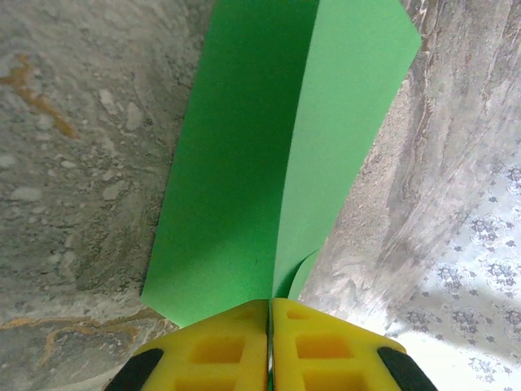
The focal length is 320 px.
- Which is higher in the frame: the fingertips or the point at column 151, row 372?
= the fingertips
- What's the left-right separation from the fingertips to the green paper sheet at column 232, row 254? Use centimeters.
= left: 1.1
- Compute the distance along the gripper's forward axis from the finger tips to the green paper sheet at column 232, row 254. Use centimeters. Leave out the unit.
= 0.8
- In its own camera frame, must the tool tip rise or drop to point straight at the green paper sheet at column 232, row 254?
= up
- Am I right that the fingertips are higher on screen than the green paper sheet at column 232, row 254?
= no
